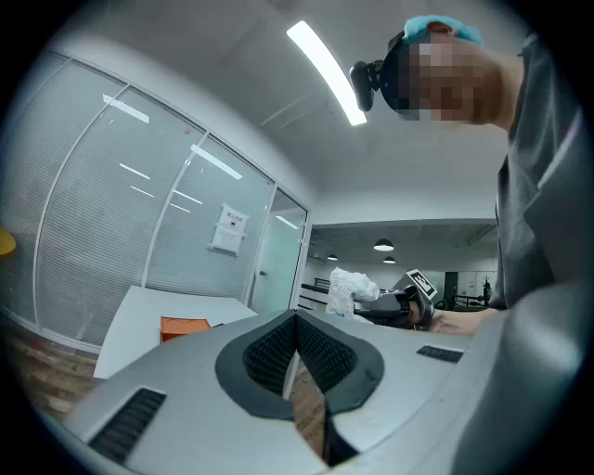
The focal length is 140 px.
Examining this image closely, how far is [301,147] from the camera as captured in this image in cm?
238.8

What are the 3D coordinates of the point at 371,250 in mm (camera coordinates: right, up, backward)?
(3183, -530, -5630)

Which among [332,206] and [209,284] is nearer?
[209,284]

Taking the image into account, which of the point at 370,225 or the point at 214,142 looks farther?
the point at 370,225

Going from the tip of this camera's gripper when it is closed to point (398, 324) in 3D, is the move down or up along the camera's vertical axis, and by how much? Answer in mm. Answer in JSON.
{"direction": "down", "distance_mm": 73}

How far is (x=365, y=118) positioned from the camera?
1.150m

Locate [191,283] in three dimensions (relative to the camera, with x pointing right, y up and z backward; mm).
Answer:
(-997, -429, -1096)

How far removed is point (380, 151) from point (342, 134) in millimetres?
834

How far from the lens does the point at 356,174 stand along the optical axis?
8.002 ft

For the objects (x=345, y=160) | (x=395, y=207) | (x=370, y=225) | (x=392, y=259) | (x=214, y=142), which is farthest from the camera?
(x=392, y=259)

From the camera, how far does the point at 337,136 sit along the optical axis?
215.5cm

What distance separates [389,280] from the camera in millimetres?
5296

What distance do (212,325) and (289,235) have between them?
1718 millimetres

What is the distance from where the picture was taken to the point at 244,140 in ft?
4.880

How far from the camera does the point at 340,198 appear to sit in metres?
2.483

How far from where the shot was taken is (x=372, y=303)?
0.159m

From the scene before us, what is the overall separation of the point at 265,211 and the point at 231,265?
81.5 cm

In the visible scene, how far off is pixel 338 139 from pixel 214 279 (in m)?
2.886

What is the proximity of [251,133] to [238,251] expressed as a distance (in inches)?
60.89

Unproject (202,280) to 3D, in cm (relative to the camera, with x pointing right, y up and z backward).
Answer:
(-92.7, -41.9, -118.2)

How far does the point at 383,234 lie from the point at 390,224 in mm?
3527

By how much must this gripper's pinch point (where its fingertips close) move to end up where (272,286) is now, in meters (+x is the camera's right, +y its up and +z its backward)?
(-0.384, -0.662, -1.872)

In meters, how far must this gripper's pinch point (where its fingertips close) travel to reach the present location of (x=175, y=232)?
1.405

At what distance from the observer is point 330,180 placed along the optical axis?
2.771 m

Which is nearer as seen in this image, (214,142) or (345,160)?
(214,142)

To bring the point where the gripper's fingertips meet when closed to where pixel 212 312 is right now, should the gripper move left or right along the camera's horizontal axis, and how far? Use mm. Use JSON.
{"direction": "left", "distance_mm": 642}

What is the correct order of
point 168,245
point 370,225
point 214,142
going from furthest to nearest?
1. point 370,225
2. point 214,142
3. point 168,245
